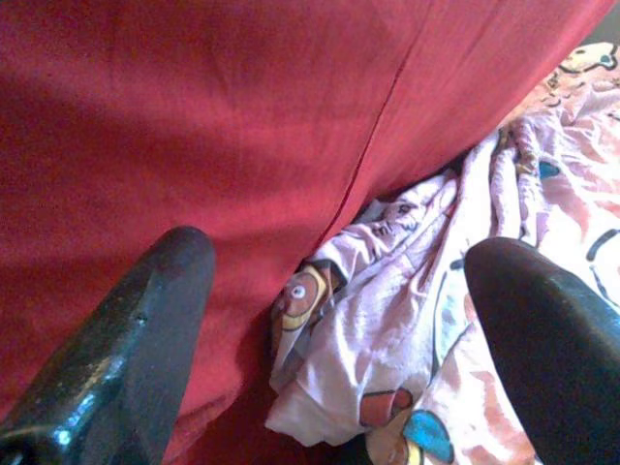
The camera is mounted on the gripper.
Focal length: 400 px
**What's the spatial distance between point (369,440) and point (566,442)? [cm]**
around 36.7 centimeters

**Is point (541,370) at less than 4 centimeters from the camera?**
no

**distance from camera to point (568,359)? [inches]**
around 2.5 inches

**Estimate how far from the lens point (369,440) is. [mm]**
around 389 millimeters

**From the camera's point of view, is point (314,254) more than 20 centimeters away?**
yes

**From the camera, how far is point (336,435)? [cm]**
around 37.3 centimeters

